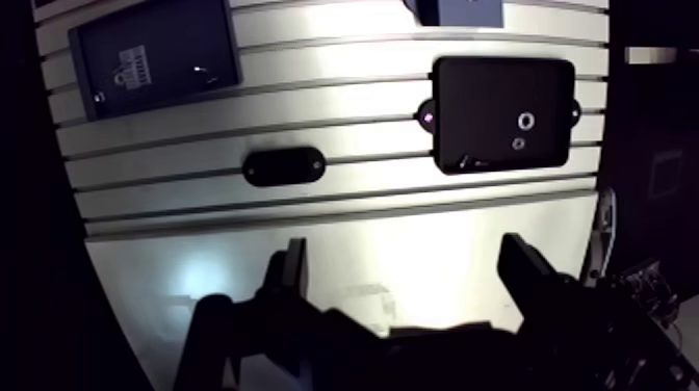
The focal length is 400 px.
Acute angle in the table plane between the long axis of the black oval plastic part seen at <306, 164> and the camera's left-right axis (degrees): 4
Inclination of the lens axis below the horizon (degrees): 68
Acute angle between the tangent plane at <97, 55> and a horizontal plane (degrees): 3
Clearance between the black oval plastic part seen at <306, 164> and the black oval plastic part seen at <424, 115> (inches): 5
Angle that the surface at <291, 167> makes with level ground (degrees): 12
